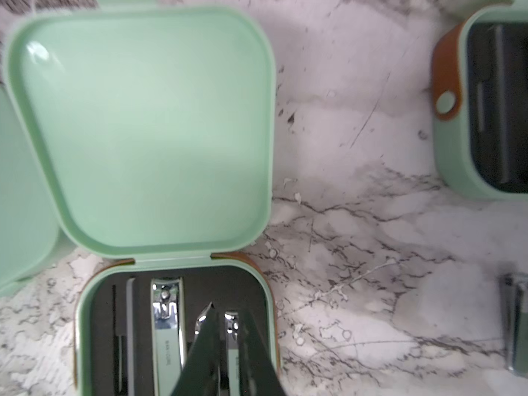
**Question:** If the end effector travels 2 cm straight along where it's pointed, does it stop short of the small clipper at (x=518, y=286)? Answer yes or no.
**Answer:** Yes

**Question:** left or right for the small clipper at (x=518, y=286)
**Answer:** It's right for the small clipper at (x=518, y=286).

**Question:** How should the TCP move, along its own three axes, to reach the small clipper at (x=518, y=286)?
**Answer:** Shift 17.3 cm to the right, 3.0 cm down and 4.8 cm forward.

